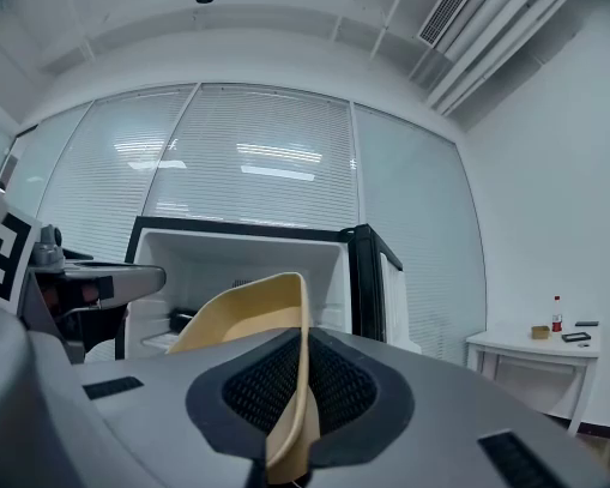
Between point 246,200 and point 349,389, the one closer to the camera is point 349,389.
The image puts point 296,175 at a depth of 35.7 inches.
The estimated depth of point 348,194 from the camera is 36.8 inches.
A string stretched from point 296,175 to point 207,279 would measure 26.8 inches.
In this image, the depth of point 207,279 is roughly 17.4 inches.
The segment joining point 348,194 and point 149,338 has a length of 37.8 inches.
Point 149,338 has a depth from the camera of 9.8 inches.
